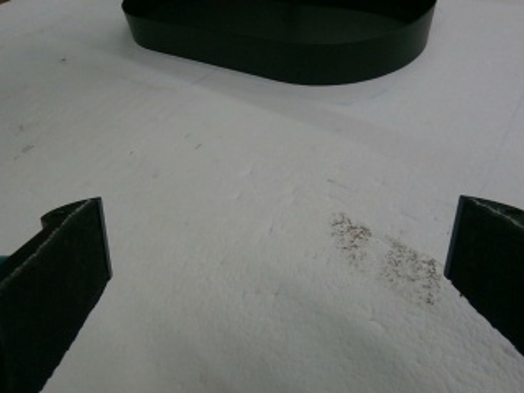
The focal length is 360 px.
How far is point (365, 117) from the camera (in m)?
0.218
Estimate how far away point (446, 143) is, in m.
0.193
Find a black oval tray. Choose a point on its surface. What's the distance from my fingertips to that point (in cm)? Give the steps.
Where the fingertips would meet: at (266, 223), depth ≈ 11.2 cm
Black oval tray: at (344, 51), depth ≈ 22.9 cm
Ahead = object depth − fingertip depth = 22.9 − 11.2 = 11.7 cm
Right of the fingertips ≈ 6.0 cm
Down from the fingertips ≈ -10.3 cm
Distance = √(ahead² + right² + down²) = √(11.7² + 6.0² + (-10.3)²) = 16.7 cm
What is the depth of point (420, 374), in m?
0.119
